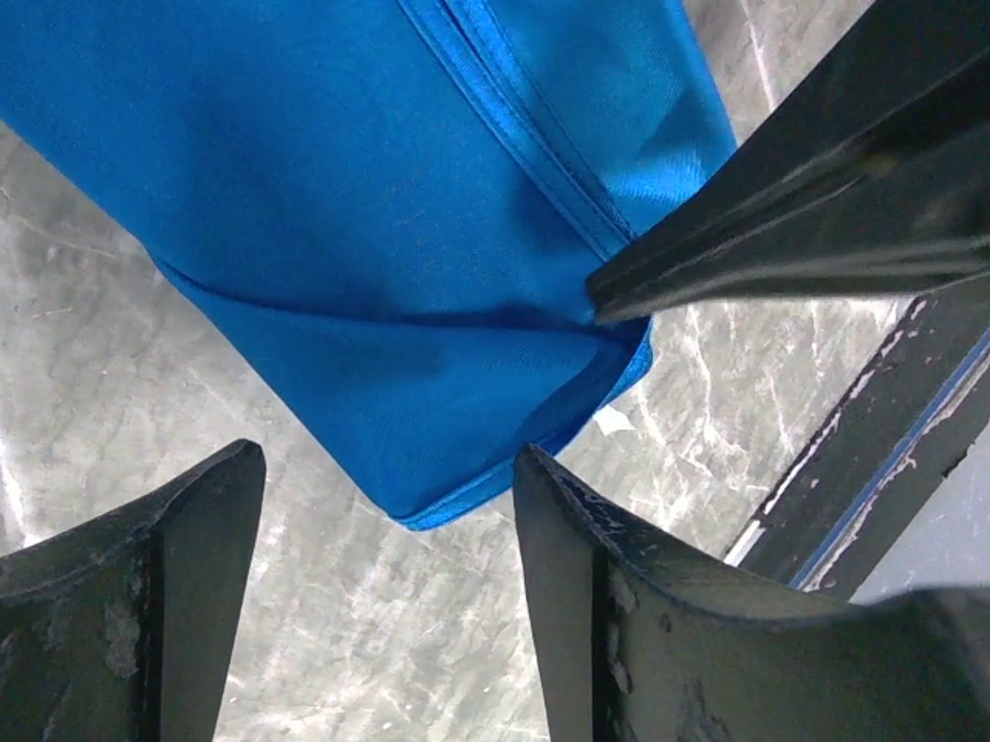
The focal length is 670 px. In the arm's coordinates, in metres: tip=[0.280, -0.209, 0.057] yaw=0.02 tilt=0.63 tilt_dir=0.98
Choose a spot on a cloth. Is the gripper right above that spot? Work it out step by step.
Cloth: pixel (375, 166)
Spot straight below the gripper: (343, 398)
Error right in the picture ≈ 0.011 m
Error up in the picture ≈ 0.059 m
Picture right, in the arm's axes = (cos(yaw), sin(yaw)) = (cos(0.02), sin(0.02)) = (1.000, 0.020)
Picture up, in the arm's axes = (-sin(yaw), cos(yaw)) = (-0.020, 1.000)
Move = error right × picture right + error up × picture up = 0.011 × (1.000, 0.020) + 0.059 × (-0.020, 1.000) = (0.010, 0.059) m
New position = tip + move = (0.280, -0.209) + (0.010, 0.059) = (0.290, -0.150) m
Length of the move = √(0.010² + 0.059²) = 0.060 m
Lined up (within 0.02 m)? 0.060 ≥ 0.02, so no
